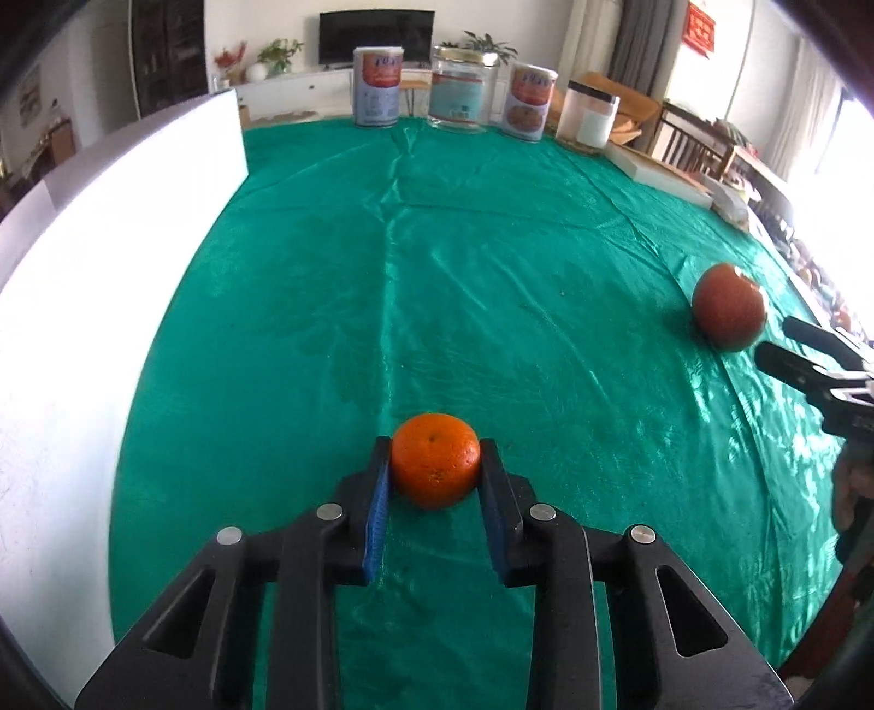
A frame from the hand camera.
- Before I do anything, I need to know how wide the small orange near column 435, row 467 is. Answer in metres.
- 0.029m wide.
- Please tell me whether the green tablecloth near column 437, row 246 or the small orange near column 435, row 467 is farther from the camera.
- The green tablecloth is farther.
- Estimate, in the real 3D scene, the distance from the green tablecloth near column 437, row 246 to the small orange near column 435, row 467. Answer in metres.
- Just about 0.154m.
